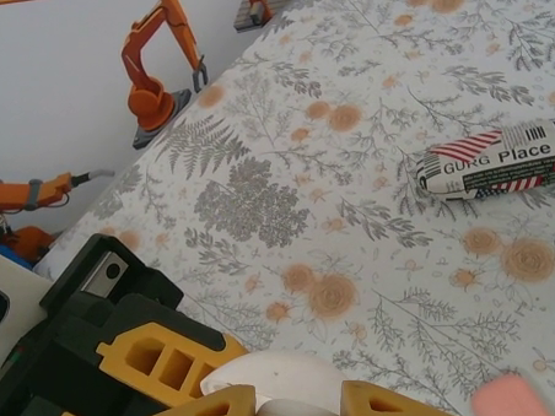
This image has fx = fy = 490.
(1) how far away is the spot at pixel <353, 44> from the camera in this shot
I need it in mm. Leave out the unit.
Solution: 631
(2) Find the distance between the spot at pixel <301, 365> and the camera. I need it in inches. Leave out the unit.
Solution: 4.6
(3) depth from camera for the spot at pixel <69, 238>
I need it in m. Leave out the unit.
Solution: 0.653
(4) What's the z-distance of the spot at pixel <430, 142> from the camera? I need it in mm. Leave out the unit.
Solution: 499
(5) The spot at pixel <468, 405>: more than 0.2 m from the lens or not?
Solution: yes
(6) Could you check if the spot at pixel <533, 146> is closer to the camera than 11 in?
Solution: no
